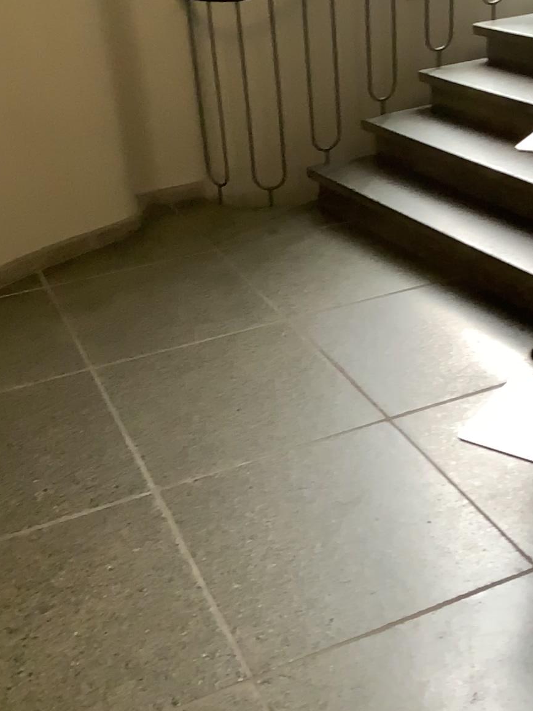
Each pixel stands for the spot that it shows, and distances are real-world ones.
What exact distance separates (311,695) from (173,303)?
188 cm

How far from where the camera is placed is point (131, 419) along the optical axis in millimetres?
2852

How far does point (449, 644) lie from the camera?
1.98 m

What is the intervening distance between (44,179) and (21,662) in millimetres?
2234

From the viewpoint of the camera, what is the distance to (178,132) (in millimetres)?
4350

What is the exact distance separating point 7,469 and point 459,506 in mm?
1197

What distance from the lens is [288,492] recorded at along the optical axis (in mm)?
2484

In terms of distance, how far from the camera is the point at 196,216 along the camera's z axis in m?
4.36

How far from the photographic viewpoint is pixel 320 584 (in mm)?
2180

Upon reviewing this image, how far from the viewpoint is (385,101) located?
468 cm

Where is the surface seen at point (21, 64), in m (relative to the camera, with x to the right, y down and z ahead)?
(-0.90, -1.07, 3.59)

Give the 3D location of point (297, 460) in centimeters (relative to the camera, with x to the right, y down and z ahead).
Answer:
(8, 28, 260)

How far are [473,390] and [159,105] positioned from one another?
7.05 feet

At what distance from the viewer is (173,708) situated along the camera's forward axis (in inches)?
75.1

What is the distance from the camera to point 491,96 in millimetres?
4046

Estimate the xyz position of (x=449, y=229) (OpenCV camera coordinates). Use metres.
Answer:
(0.66, -0.45, 3.48)

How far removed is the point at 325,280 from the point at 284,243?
43 cm

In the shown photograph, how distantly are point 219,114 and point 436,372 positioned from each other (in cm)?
199
